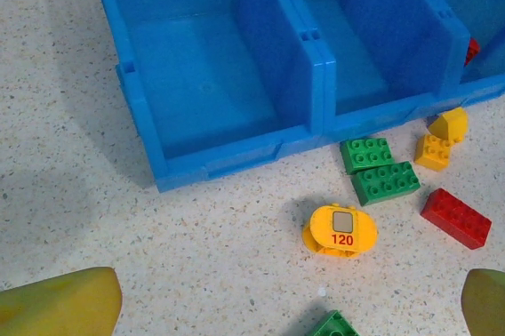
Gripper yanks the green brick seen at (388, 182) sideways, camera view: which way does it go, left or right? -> left
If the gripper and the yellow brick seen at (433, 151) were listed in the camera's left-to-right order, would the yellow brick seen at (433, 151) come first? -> no
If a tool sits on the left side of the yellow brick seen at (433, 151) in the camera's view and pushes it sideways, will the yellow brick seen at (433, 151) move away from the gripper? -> yes
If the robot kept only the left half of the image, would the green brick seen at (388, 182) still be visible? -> no
